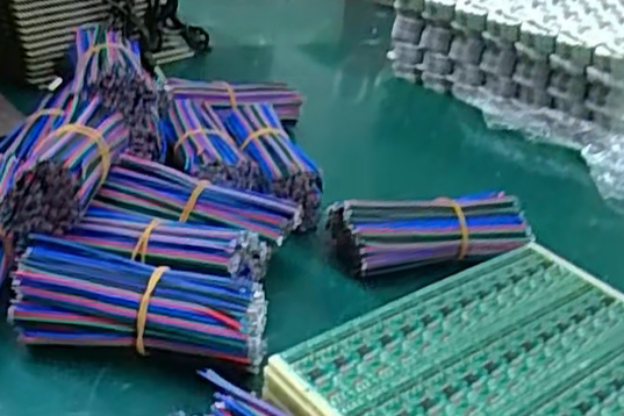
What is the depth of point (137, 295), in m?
0.31
